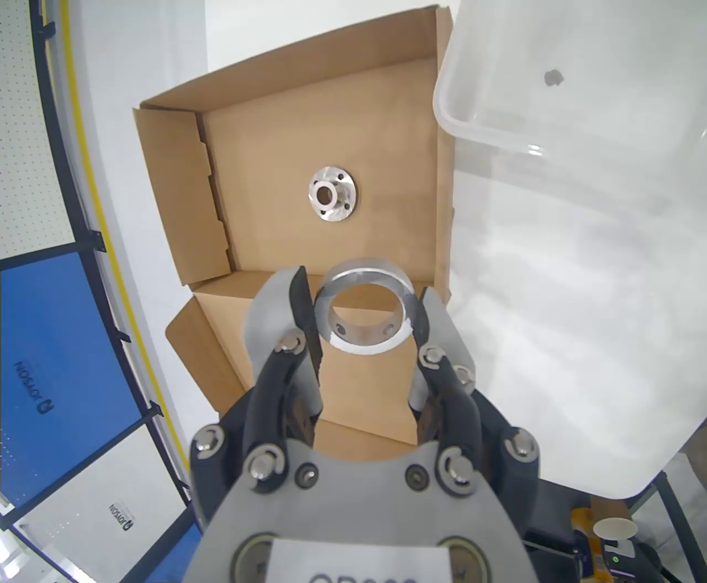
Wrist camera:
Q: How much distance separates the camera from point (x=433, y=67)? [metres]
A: Approximately 0.209 m.
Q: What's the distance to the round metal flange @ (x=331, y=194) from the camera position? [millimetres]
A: Approximately 285 mm.
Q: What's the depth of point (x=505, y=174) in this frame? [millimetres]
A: Approximately 220 mm.
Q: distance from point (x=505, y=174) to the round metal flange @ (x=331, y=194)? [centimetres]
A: Approximately 16.5 cm.
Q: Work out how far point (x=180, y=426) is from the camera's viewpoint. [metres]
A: Approximately 1.754 m.
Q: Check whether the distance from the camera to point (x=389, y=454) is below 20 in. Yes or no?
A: Yes.
